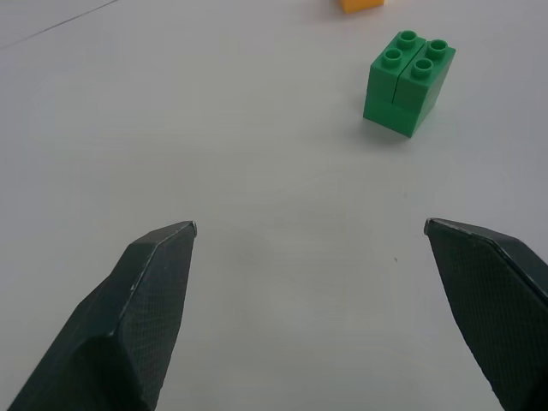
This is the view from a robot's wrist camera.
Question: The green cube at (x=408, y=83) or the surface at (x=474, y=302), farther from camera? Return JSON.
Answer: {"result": "green cube at (x=408, y=83)"}

